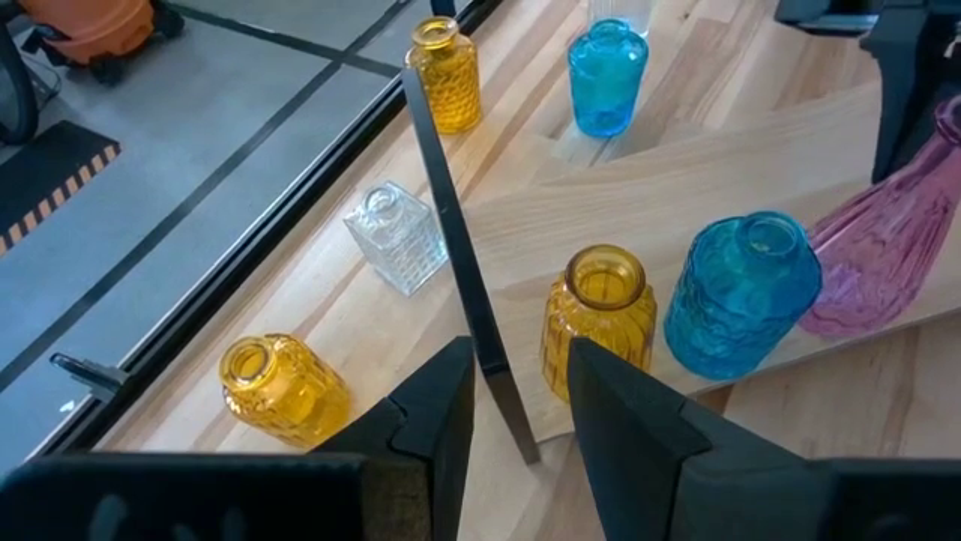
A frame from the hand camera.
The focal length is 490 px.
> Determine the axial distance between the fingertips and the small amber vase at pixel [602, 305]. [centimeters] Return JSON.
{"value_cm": 10.3}
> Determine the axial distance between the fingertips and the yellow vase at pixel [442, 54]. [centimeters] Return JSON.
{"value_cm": 39.4}
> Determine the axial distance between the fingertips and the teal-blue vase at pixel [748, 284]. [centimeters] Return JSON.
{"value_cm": 11.9}
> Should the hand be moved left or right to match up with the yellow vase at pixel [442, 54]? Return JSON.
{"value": "left"}
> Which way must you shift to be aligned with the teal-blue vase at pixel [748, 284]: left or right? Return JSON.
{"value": "right"}
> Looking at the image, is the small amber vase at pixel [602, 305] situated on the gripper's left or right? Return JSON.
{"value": "right"}
